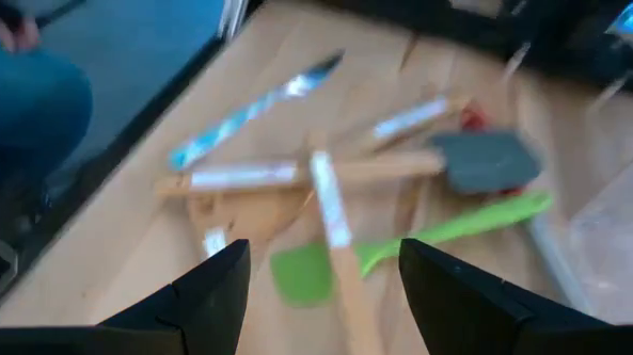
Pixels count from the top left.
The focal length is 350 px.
<question>Which way does the small knife at pixel (x=259, y=101) slide in the picture if it's pulled away from the green spatula at pixel (x=449, y=229), left or right?</question>
<answer>left</answer>
<question>In an image editor, if I drag the small knife at pixel (x=259, y=101) horizontally until it overlaps the gripper, which direction, left or right, do I drag?</question>
<answer>right</answer>
<question>Someone behind the camera has a finger on the green spatula at pixel (x=449, y=229). Should I tell them to slide it left or right to reach the wooden handle at pixel (x=329, y=212)?</question>
<answer>left</answer>
<question>If the grey spatula at pixel (x=483, y=160) tows the wooden handle at pixel (x=329, y=212) behind it, which way is the pair heading in the image, right or left?</question>
<answer>right</answer>
<question>Which of the gripper's sides, left or right, faces away from the grey spatula at pixel (x=483, y=160) from the wrist camera's view?</question>
<answer>left</answer>
